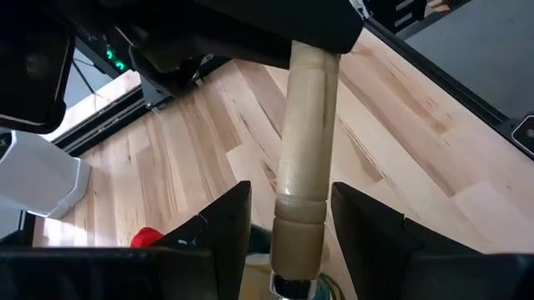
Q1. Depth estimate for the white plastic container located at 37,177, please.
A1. 45.0 cm

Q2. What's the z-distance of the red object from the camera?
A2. 35.3 cm

